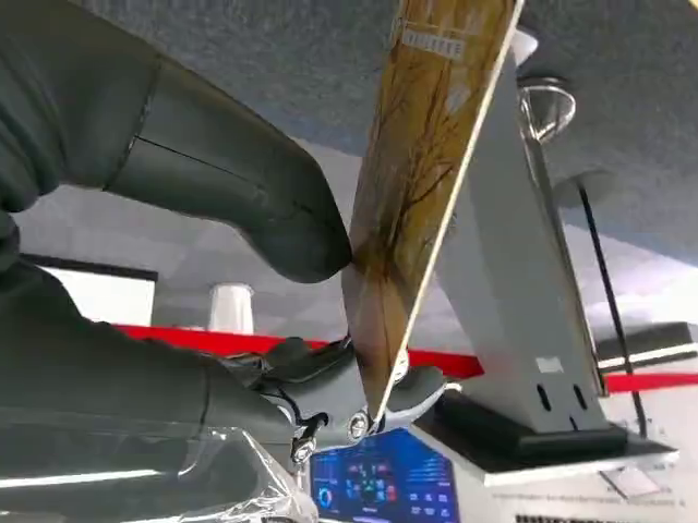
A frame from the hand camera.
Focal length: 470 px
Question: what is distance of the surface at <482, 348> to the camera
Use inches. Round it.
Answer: 37 in

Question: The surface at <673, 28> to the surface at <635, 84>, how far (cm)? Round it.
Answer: 20 cm

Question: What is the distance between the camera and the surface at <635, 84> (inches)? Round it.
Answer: 56 in

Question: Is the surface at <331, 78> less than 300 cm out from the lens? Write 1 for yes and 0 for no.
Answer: 1

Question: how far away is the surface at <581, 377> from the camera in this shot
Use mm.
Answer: 921 mm

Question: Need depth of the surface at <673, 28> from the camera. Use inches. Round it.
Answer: 49 in

